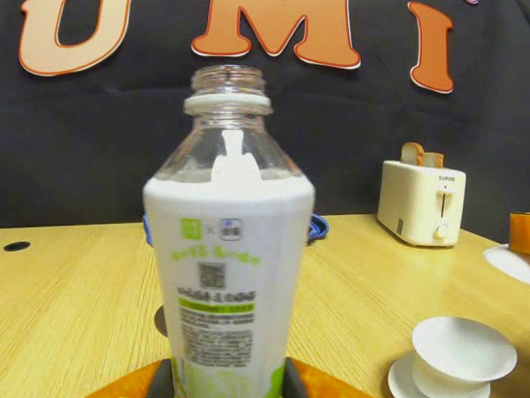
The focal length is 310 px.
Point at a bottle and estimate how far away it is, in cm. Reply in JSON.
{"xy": [226, 193], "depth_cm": 8.5}
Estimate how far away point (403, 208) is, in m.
0.524
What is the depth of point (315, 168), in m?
0.636
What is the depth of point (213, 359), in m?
0.104
